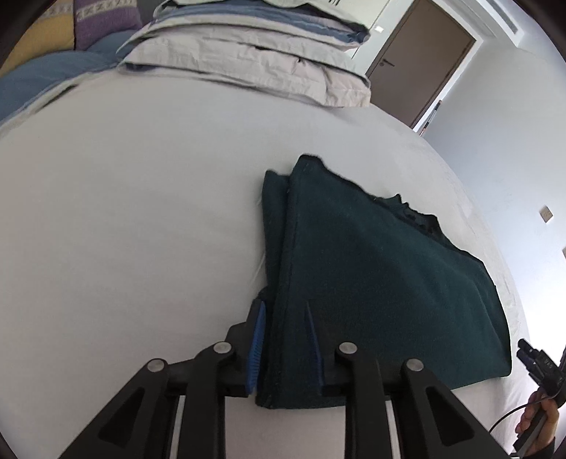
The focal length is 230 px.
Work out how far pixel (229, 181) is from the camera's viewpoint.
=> Looks like 23.0 centimeters.
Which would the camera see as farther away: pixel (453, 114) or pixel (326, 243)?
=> Pixel (453, 114) is farther.
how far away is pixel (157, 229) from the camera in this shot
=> Estimated at 16.5 centimeters.
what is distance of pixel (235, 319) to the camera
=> I'd say 14.4 centimeters.
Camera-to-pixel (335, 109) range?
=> Somewhere near 60.3 centimeters.
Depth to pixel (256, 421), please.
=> 10.2 centimeters.
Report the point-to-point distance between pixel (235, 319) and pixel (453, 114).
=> 260.5 centimeters or so.
